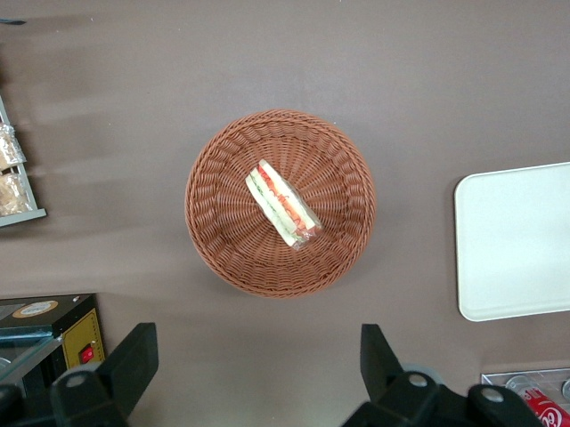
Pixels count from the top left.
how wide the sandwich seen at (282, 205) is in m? I'd put it at 0.054 m.
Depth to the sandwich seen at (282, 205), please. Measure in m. I'd estimate 0.479 m.
